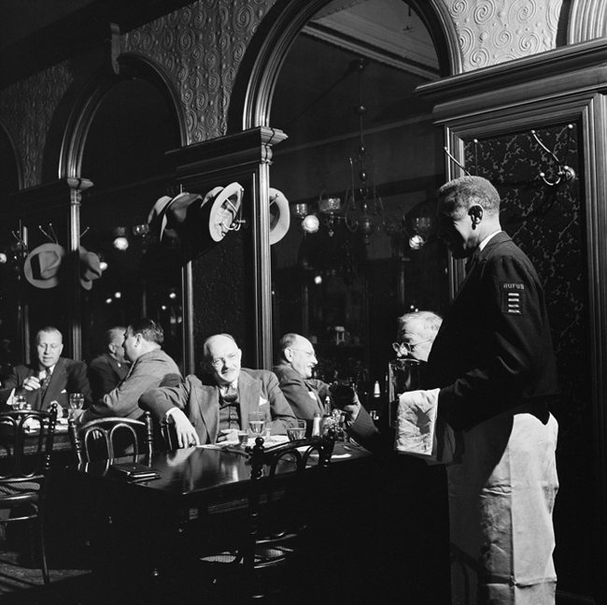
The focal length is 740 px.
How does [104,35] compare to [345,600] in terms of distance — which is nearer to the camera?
[345,600]

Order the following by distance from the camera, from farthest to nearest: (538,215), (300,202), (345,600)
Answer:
(300,202) → (538,215) → (345,600)

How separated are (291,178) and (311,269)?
5.05ft

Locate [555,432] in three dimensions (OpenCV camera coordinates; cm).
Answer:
(93, 48, 273)

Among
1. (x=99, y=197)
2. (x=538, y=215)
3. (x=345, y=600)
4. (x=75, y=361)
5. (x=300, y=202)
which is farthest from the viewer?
(x=99, y=197)

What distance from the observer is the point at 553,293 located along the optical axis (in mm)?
3781

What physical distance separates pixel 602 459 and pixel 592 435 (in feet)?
0.40

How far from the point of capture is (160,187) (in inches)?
545

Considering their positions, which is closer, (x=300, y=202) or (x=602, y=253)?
(x=602, y=253)

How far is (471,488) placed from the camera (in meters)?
2.65

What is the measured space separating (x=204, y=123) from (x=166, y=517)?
12.7 ft

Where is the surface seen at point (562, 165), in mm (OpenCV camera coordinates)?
(1321, -700, 3748)

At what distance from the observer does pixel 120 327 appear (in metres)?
7.23

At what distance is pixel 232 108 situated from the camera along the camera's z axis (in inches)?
228

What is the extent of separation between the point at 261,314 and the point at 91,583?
221cm

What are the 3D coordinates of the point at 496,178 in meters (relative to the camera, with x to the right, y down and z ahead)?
(1.05, -0.67, 3.99)

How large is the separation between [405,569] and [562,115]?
2473 millimetres

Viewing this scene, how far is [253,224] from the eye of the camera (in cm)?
563

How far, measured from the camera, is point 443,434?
271 centimetres

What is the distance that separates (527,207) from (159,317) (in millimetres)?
11346

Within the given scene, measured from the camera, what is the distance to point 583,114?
367cm

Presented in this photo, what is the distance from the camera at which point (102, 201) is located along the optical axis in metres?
14.7

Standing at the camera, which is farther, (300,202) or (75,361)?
(300,202)
